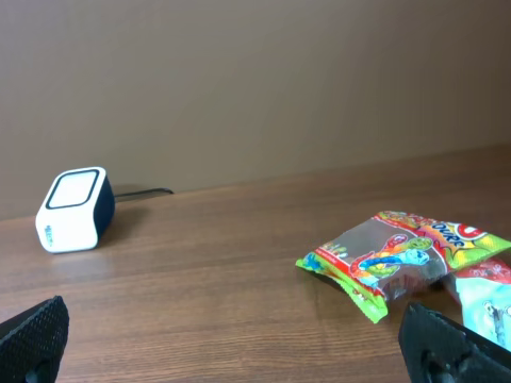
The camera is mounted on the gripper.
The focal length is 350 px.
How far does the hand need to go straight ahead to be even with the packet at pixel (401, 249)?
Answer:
18.9 centimetres
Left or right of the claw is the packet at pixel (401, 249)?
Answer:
Right
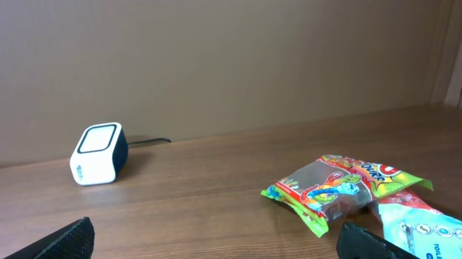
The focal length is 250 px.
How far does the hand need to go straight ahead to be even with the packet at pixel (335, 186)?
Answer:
18.6 centimetres
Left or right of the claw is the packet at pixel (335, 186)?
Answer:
Right
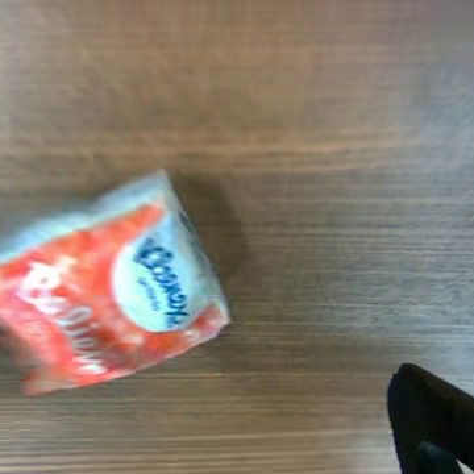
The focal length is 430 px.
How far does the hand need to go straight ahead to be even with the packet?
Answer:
3.5 centimetres
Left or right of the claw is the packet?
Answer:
Left
